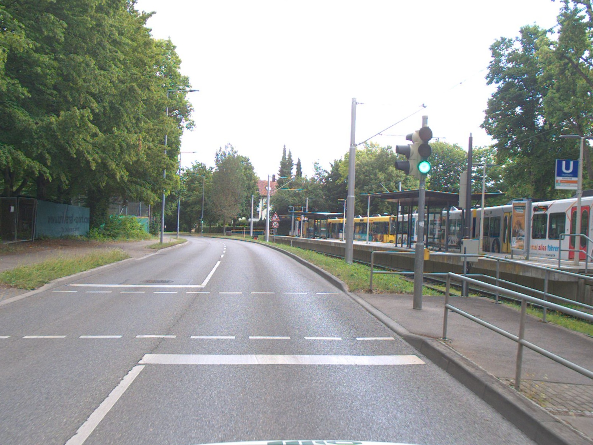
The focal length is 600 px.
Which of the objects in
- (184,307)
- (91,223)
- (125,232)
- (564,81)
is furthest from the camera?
(125,232)

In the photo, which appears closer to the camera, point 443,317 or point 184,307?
point 443,317

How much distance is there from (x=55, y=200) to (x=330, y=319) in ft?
92.6

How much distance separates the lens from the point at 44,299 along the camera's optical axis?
1199 centimetres

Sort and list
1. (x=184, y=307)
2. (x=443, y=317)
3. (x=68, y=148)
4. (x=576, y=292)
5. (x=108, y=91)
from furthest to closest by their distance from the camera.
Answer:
1. (x=108, y=91)
2. (x=68, y=148)
3. (x=576, y=292)
4. (x=184, y=307)
5. (x=443, y=317)

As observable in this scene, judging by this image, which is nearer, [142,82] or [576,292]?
[576,292]

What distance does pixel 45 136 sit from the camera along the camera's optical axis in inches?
751

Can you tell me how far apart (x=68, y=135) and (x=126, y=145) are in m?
2.97

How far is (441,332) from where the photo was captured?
8.84 m

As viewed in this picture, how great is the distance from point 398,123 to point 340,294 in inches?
560

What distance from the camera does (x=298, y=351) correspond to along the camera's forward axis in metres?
7.41

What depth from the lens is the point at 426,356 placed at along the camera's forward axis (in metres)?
7.21

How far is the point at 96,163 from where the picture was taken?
2092 cm

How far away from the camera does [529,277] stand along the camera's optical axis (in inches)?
788

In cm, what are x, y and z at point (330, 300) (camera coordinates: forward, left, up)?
(1235, -69, -154)

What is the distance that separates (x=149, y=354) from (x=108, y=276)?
1079 cm

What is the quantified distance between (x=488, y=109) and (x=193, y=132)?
73.4ft

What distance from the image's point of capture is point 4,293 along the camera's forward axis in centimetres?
1207

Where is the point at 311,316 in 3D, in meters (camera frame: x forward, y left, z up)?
(10.23, -0.26, -1.54)

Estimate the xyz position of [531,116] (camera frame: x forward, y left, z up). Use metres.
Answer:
(42.08, -16.37, 7.02)

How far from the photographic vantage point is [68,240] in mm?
34362

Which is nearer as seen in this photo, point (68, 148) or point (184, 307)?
point (184, 307)

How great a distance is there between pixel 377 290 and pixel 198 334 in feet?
20.1
